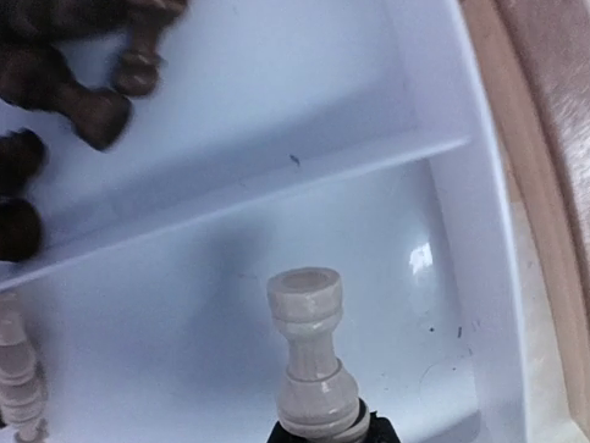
Prompt: what is distance between the white tray seen at column 357, row 217 and the spot at pixel column 144, row 127
Tell me briefly.
Response: 5.7 centimeters or so.

Prompt: Which is closest to the camera between the white tray seen at column 357, row 217 and the cream rook seen at column 307, row 359? Tell me briefly.
Response: the cream rook

Prompt: What depth does the camera see the spot at pixel column 84, row 221 at? Tell me briefly.
Response: Maybe 10.7 centimeters.

Prompt: What depth would a depth sensor at the camera report for the spot at pixel column 144, row 127? Tell me briefly.
Response: That's 10.1 centimeters.

Prompt: What's the z-distance of the spot at pixel column 266, row 199 from the camera? Tell me briefly.
Response: Its depth is about 9.6 centimeters.

